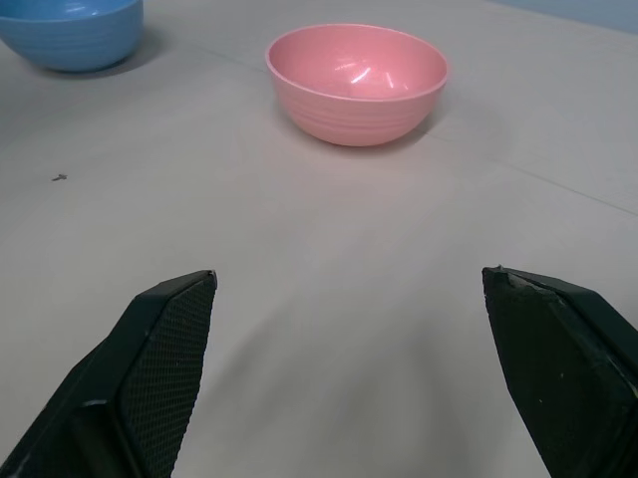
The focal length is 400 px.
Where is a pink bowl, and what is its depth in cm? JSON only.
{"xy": [356, 81], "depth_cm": 33.4}
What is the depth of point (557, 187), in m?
0.289
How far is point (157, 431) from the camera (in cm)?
6.6
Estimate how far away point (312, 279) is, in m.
0.221
